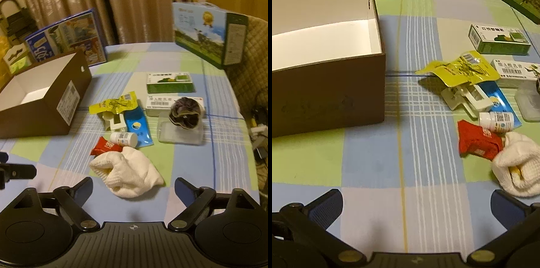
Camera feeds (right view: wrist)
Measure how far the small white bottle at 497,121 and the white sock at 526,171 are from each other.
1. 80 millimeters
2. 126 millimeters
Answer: 1
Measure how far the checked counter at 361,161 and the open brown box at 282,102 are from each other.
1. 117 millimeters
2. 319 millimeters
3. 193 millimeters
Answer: 1
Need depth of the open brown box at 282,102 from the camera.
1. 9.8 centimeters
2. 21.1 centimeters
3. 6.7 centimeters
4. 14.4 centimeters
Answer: 2
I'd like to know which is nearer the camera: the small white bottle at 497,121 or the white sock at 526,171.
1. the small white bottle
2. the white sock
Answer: 2
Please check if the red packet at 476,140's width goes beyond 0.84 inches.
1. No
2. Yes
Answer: 2
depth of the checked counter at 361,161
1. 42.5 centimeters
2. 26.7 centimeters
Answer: 2
